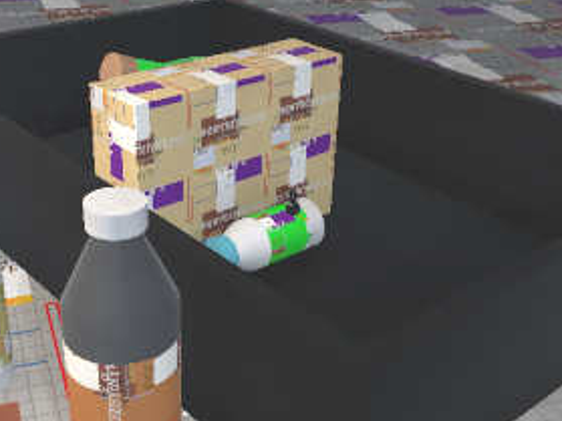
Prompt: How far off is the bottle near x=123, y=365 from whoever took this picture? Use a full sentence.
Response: From where the picture was taken, the bottle near x=123, y=365 is about 403 millimetres away.

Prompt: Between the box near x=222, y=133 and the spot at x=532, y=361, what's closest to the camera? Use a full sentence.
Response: Between the box near x=222, y=133 and the spot at x=532, y=361, the lens is nearest to the spot at x=532, y=361.

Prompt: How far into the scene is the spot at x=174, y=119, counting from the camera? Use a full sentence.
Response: Looking through the camera, the spot at x=174, y=119 is about 619 millimetres away.

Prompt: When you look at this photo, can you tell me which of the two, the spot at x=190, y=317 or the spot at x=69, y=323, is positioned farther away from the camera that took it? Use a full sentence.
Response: Checking the spot at x=190, y=317 against the spot at x=69, y=323, the farther from the camera turns out to be the spot at x=190, y=317.

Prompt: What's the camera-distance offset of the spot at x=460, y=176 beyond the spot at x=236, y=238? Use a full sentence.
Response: The range offset of the spot at x=460, y=176 beyond the spot at x=236, y=238 is 153 millimetres.

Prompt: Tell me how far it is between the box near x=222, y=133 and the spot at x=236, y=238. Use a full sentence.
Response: The segment joining the box near x=222, y=133 and the spot at x=236, y=238 has a length of 82 millimetres.

